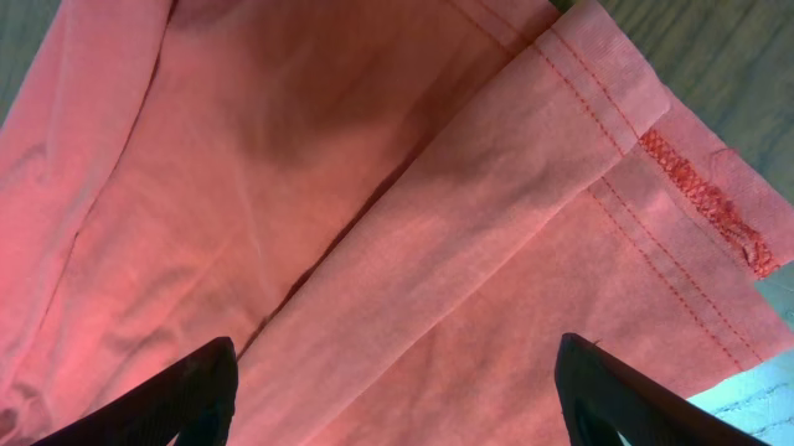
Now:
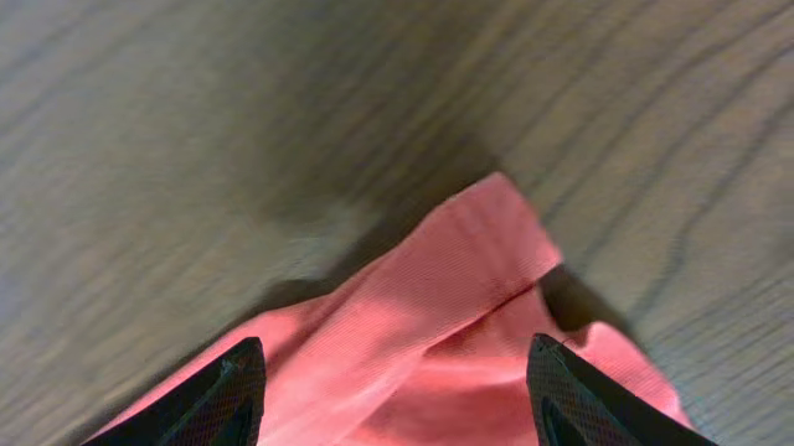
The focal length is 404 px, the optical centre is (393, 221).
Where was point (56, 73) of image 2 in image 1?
out of view
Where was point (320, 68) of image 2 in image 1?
out of view
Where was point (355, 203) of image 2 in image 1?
out of view
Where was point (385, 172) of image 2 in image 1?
out of view
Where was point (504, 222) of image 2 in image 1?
out of view
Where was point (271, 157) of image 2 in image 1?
out of view
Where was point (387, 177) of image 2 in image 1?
out of view
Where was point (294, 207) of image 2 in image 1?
out of view
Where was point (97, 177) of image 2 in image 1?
out of view
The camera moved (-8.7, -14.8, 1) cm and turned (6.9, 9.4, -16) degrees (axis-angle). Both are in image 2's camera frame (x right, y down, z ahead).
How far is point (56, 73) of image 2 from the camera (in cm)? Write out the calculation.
In image 1: out of view, so can't triangulate
Depth ≈ 15.5 cm
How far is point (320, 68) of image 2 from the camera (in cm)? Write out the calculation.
In image 1: out of view, so can't triangulate
Depth ≈ 14.2 cm
